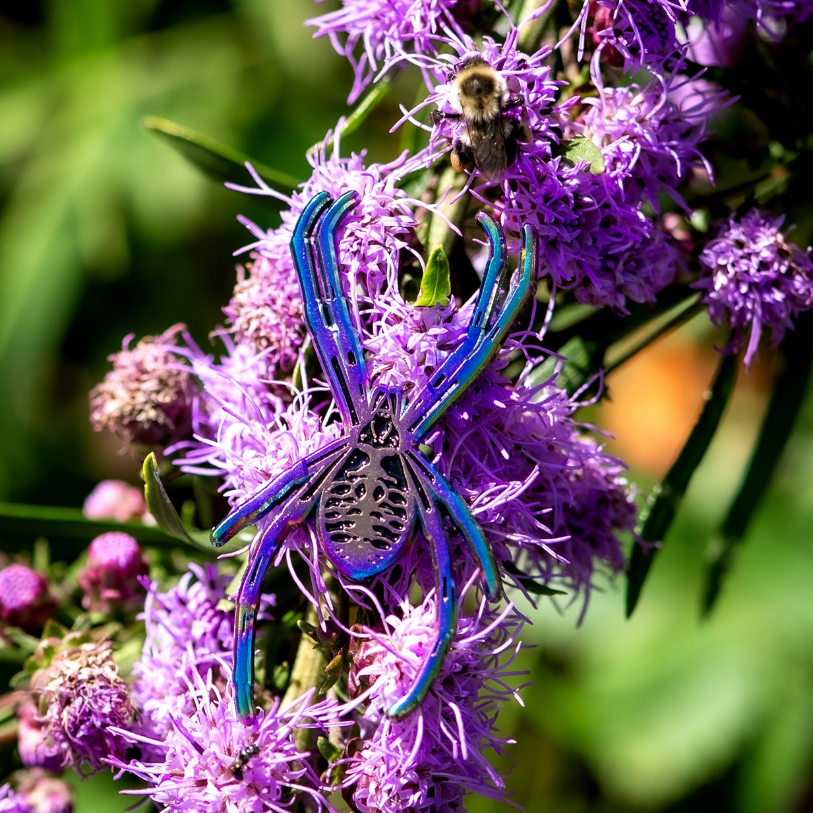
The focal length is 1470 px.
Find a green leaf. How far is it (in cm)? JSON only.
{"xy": [678, 482], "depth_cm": 18.0}
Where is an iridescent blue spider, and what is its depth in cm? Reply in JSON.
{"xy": [374, 448], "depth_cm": 14.7}
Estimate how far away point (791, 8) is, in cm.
18.1
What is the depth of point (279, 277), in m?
0.164
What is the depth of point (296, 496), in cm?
14.7
